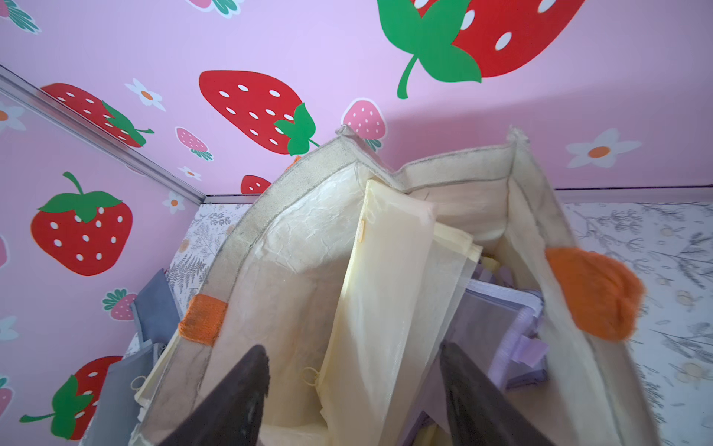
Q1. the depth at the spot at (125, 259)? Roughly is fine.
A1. 65 centimetres

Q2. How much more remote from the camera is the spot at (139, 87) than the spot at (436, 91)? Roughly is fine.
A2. 14 centimetres

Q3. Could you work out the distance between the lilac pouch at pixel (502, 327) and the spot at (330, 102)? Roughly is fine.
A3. 31 centimetres

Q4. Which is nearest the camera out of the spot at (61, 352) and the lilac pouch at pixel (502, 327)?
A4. the lilac pouch at pixel (502, 327)

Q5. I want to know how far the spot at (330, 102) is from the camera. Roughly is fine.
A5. 34 centimetres

